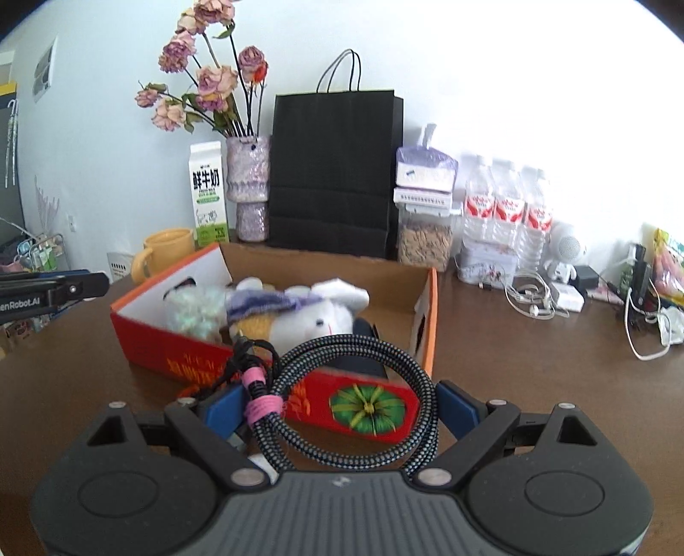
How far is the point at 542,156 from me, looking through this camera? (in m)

Looks like 0.487 m.

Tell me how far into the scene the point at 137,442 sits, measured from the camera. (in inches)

The depth is 2.4 in.

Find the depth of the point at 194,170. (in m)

0.569 m.

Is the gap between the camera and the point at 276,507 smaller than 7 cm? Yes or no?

Yes.

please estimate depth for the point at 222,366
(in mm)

Depth: 250 mm.

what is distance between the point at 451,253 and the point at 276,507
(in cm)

It's about 59.6 cm.

